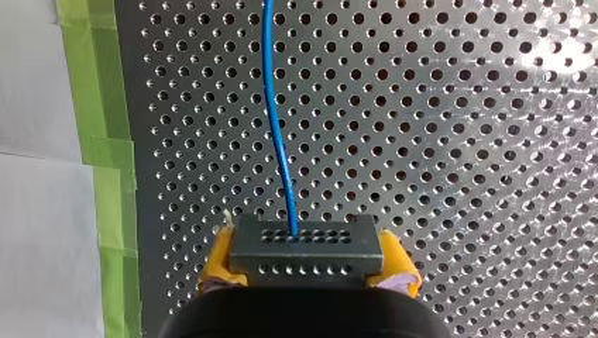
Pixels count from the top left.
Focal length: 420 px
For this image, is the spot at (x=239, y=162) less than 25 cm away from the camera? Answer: no
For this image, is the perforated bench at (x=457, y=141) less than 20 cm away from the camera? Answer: no
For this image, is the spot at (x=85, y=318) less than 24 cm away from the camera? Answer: no
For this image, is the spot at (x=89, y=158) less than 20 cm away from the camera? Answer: no
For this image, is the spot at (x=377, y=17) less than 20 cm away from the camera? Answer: no
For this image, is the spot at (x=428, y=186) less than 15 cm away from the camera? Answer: no
